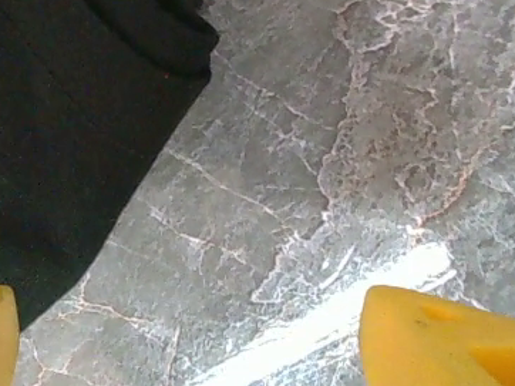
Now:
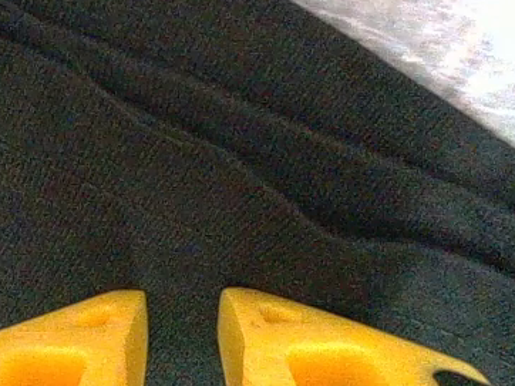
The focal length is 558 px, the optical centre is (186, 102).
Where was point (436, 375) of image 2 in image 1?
on the gripper
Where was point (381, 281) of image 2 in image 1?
moved
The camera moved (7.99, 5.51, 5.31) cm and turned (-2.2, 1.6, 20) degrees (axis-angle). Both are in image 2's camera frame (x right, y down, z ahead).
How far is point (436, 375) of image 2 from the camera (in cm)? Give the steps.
Match in image 1: it moves with the camera, so can't triangulate
Depth by eye ≈ 6.3 cm
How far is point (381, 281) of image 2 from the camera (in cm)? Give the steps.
Match in image 1: it moved, so can't triangulate
Depth by eye ≈ 8.4 cm
